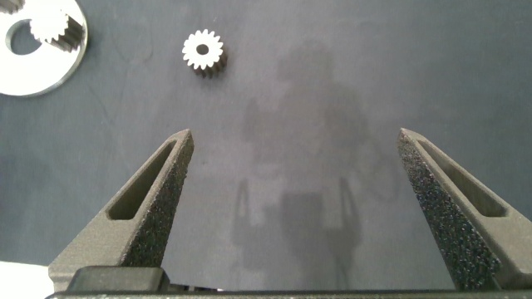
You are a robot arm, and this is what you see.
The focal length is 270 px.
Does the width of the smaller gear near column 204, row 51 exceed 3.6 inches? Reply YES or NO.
NO
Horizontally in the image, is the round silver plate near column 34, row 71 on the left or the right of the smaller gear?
left
